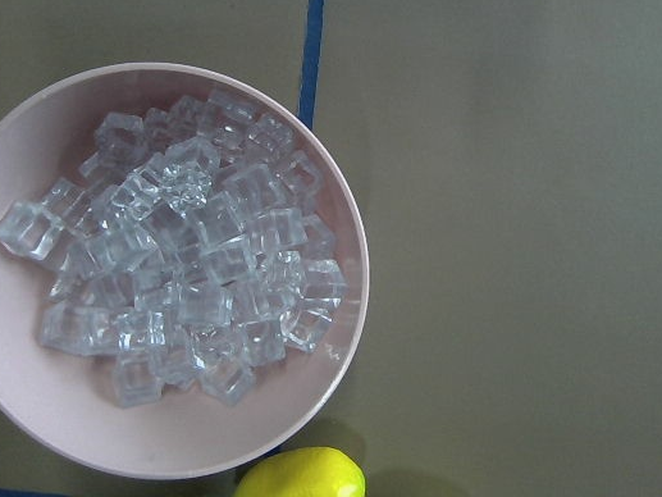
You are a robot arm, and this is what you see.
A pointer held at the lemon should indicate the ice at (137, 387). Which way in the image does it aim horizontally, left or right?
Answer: left
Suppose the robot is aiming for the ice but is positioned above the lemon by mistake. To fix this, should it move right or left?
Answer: left
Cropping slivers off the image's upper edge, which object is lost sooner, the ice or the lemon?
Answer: the ice
